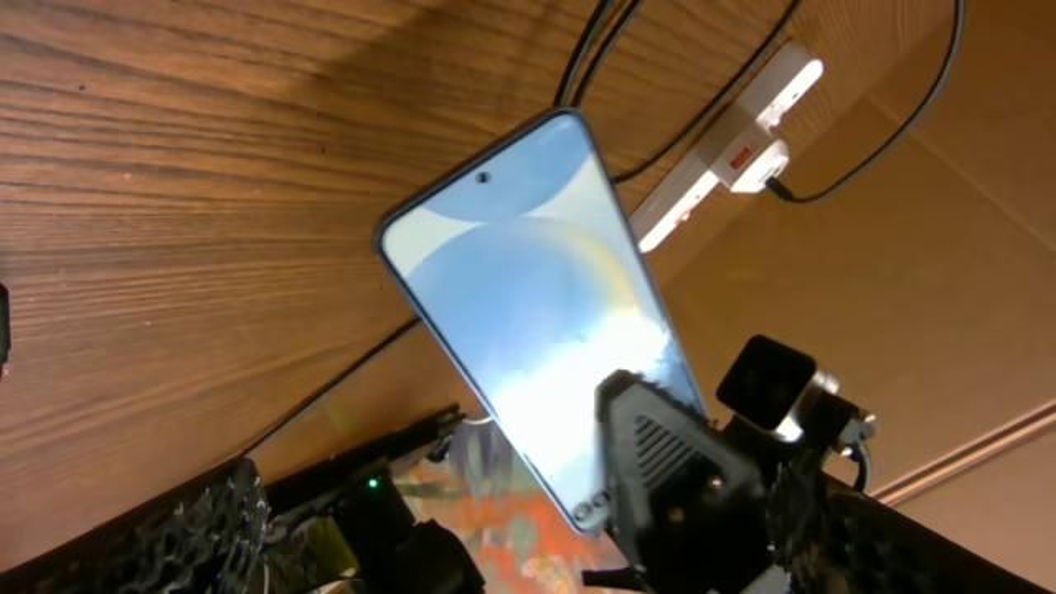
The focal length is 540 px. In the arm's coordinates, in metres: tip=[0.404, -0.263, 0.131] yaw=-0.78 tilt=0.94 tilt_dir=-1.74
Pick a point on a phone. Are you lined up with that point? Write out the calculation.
Phone: at (512, 256)
Spot straight below the gripper: (197, 32)
Error right in the image ~ 0.040 m
Error up in the image ~ -0.052 m
Image right, in the arm's axes = (cos(yaw), sin(yaw)) = (cos(-0.78), sin(-0.78)) = (0.711, -0.703)
Image up, in the arm's axes = (-sin(yaw), cos(yaw)) = (0.703, 0.711)
Move = error right * image right + error up * image up = 0.040 * (0.711, -0.703) + (-0.052) * (0.703, 0.711) = (-0.008, -0.065) m
New position = tip + move = (0.404, -0.263) + (-0.008, -0.065) = (0.396, -0.328) m
Length of the move = sqrt((-0.008)**2 + (-0.065)**2) = 0.065 m
Lined up (within 0.02 m)? 0.065 >= 0.02, so no
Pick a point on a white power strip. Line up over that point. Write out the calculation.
White power strip: at (738, 155)
Spot straight below the gripper: (197, 32)
Error right in the image ~ 0.279 m
Error up in the image ~ -0.231 m
Image right, in the arm's axes = (cos(yaw), sin(yaw)) = (cos(-0.78), sin(-0.78)) = (0.711, -0.703)
Image up, in the arm's axes = (-sin(yaw), cos(yaw)) = (0.703, 0.711)
Move = error right * image right + error up * image up = 0.279 * (0.711, -0.703) + (-0.231) * (0.703, 0.711) = (0.036, -0.360) m
New position = tip + move = (0.404, -0.263) + (0.036, -0.360) = (0.440, -0.623) m
Length of the move = sqrt(0.036**2 + (-0.360)**2) = 0.362 m
Lined up before the move (within 0.02 m)? 0.362 >= 0.02, so no
